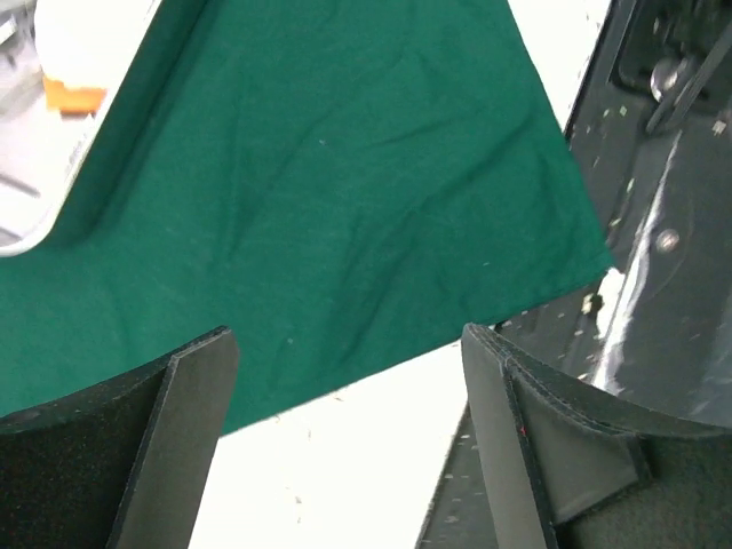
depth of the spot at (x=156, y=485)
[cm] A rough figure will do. Measured from the camera, the spot at (x=156, y=485) is 9 cm away.
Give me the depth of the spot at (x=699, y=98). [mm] The spot at (x=699, y=98) has a depth from the camera of 273 mm.
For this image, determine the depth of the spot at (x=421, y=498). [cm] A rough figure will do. Relative to the camera, the spot at (x=421, y=498) sits at a depth of 26 cm.
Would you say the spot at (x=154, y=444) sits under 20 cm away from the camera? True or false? True.
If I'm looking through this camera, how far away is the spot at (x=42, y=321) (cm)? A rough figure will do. The distance from the camera to the spot at (x=42, y=321) is 26 cm.
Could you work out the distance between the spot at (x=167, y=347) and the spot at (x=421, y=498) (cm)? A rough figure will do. The distance of the spot at (x=167, y=347) from the spot at (x=421, y=498) is about 17 cm.
